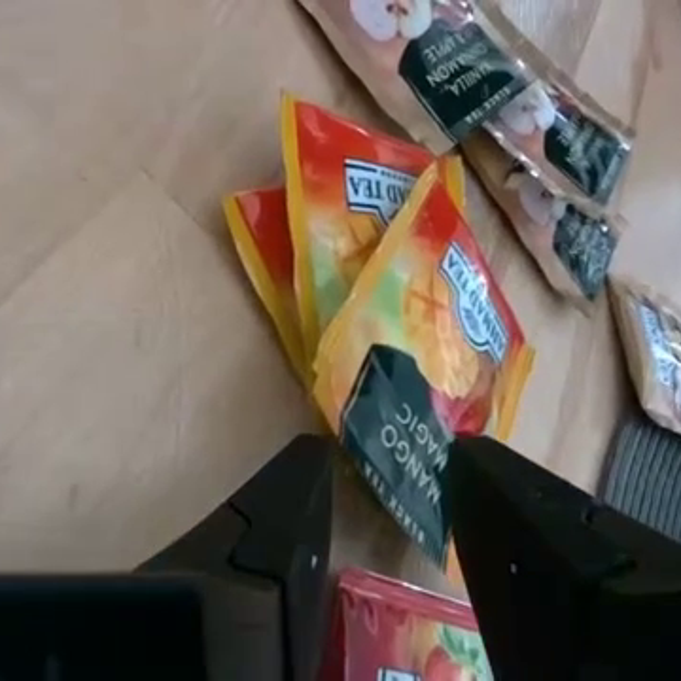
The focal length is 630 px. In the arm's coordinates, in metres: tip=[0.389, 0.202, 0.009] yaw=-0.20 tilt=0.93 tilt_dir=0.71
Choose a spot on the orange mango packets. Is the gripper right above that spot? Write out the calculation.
Orange mango packets: at (413, 331)
Spot straight below the gripper: (388, 451)
Gap right in the picture ≈ 0.006 m
Gap up in the picture ≈ 0.024 m
Picture right, in the arm's axes = (cos(yaw), sin(yaw)) = (cos(-0.20), sin(-0.20)) = (0.980, -0.199)
Picture up, in the arm's axes = (-sin(yaw), cos(yaw)) = (0.199, 0.980)
Move = gap right * picture right + gap up * picture up = 0.006 * (0.980, -0.199) + 0.024 * (0.199, 0.980) = (0.011, 0.022) m
New position = tip + move = (0.389, 0.202) + (0.011, 0.022) = (0.400, 0.224) m
Length of the move = sqrt(0.011^2 + 0.022^2) = 0.025 m
Lined up (within 0.02 m)? 0.025 >= 0.02, so no
